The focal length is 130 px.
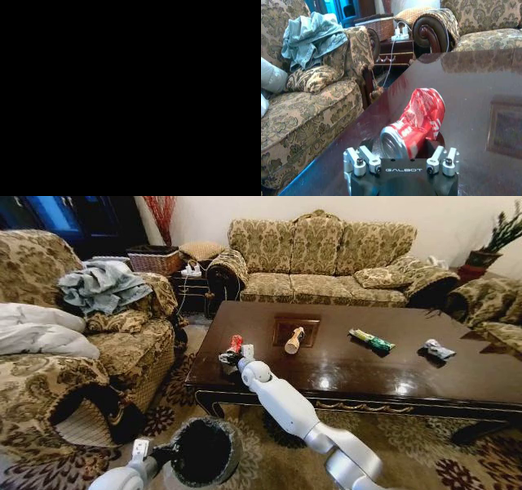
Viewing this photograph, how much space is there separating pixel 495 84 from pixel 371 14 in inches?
89.61

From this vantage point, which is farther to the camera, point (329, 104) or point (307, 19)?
point (307, 19)

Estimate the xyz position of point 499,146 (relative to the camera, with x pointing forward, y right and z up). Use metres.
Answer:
(0.216, 0.176, -0.055)

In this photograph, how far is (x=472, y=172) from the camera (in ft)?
0.626

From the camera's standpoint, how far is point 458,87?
399 millimetres

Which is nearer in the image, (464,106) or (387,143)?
(387,143)

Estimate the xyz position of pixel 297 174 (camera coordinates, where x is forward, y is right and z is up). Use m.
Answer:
(0.564, -0.411, -0.236)

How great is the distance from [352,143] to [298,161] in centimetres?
42.9

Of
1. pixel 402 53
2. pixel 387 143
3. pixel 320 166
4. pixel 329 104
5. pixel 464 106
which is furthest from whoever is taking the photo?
pixel 402 53

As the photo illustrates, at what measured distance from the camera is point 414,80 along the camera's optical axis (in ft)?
1.638

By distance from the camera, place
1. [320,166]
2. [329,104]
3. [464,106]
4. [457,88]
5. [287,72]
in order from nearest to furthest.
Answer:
[320,166], [464,106], [457,88], [329,104], [287,72]

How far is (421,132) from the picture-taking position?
0.205 m

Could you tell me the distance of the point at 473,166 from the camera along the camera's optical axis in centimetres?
19.8

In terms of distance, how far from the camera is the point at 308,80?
0.760 metres

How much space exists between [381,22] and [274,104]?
1149mm

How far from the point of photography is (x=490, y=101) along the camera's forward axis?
0.314 metres

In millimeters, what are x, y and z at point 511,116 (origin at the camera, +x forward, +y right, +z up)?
(263, 238, -23)

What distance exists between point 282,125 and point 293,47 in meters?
0.498

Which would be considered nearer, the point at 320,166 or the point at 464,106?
the point at 320,166

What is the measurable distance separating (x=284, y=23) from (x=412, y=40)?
1.068 meters

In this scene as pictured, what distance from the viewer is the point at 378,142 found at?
0.275 m

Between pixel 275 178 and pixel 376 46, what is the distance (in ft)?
2.769

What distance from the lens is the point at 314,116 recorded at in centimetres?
60.1
